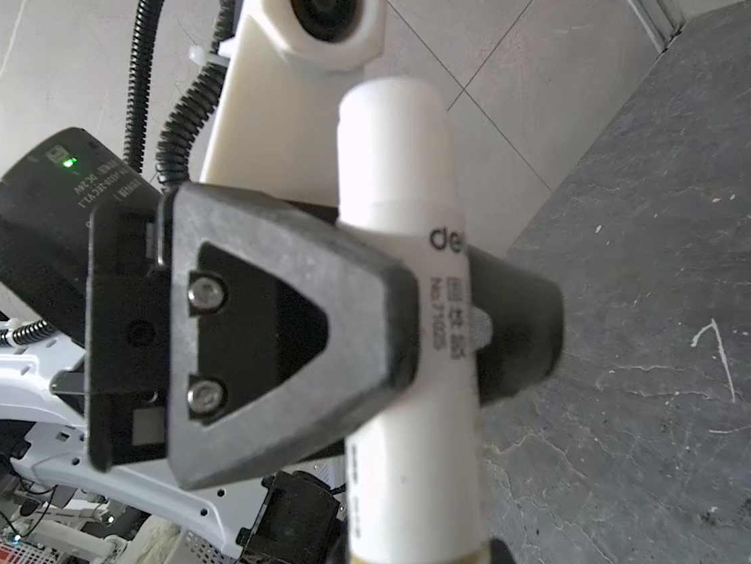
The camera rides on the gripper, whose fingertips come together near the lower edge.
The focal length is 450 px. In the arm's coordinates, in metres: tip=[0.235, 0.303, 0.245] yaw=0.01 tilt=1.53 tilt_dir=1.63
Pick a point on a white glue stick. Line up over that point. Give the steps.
White glue stick: at (415, 513)
Spot straight below the gripper: (420, 558)
Offset right in the picture ≈ 0.021 m
Offset up in the picture ≈ -0.011 m, after correcting for the viewing angle (in raw pixels, the point is above the landing spot)
Picture right, in the arm's axes = (cos(yaw), sin(yaw)) = (cos(0.01), sin(0.01)) = (1.000, 0.010)
Picture up, in the arm's axes = (-sin(yaw), cos(yaw)) = (-0.010, 1.000)
Move = offset right × picture right + offset up × picture up = 0.021 × (1.000, 0.010) + (-0.011) × (-0.010, 1.000) = (0.021, -0.011) m
New position = tip + move = (0.235, 0.303) + (0.021, -0.011) = (0.256, 0.292) m
Distance to move = √(0.021² + (-0.011)²) = 0.024 m
Lined up before the move (within 0.02 m)? 0.024 ≥ 0.02, so no
